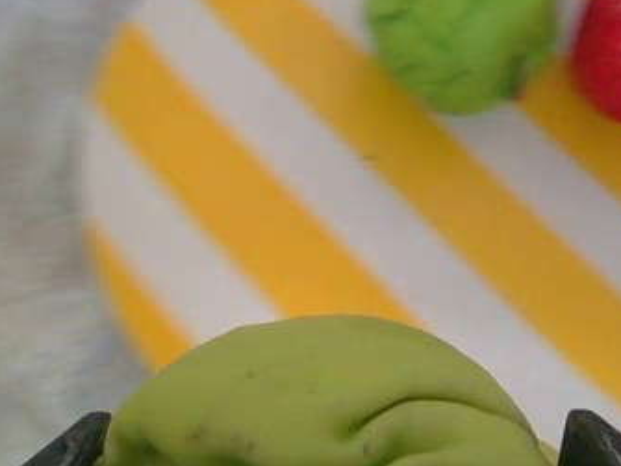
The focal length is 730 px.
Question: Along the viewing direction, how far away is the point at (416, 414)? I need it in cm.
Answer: 8.0 centimeters

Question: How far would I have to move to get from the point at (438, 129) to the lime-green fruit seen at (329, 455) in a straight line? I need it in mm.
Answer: 226 millimeters

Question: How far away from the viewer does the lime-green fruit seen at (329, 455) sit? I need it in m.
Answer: 0.076 meters

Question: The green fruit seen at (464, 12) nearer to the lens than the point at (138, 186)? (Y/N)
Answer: Y

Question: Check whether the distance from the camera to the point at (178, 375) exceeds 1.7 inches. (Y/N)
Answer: Y

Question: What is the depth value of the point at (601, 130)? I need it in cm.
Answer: 28.9 centimeters

